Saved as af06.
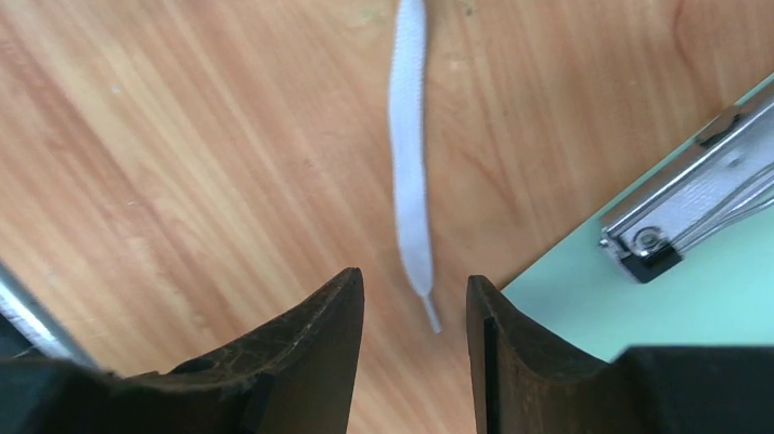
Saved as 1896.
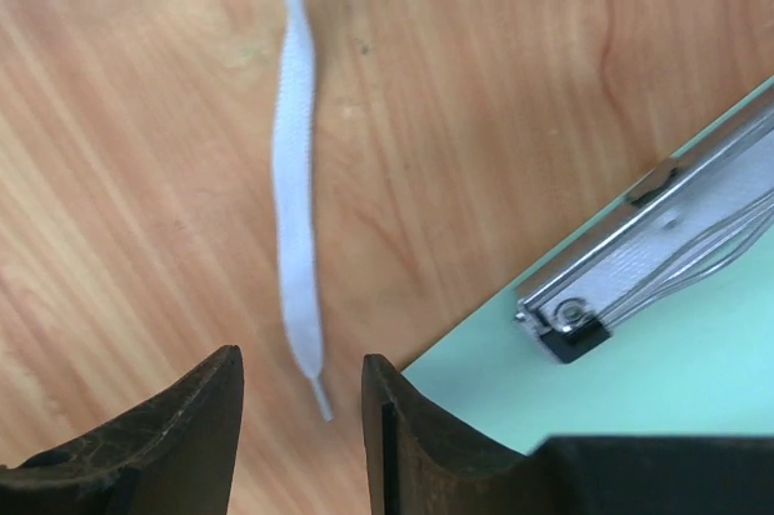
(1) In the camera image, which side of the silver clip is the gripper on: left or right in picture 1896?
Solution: left
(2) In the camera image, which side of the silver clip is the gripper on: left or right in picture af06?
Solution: left
